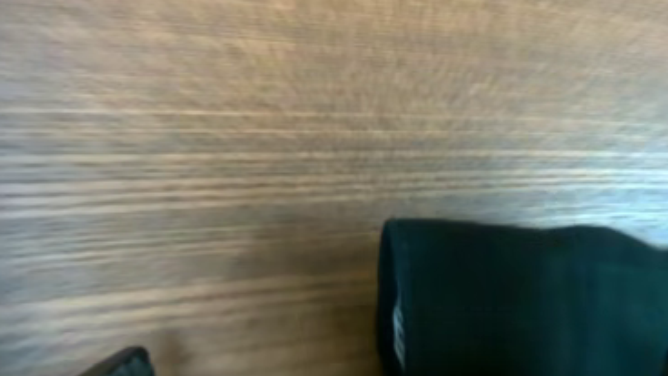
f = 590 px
The camera sees point (236,338) at a depth of 11.9 centimeters.
Behind point (215,46), at a greater camera distance, sits point (652,4), by 4.1 centimeters.
Of the two, point (42,266) and point (563,6), the one nearest the camera is point (42,266).
The z-distance from the camera to point (186,295) is 11.7 centimeters.
Relative to the camera, point (345,93) sits at a depth of 13.2 centimeters.
Point (42,266) lies at a distance from point (236,338) of about 3.7 centimeters.
The vector from point (563,6) to point (215,46) has a length of 9.4 centimeters.
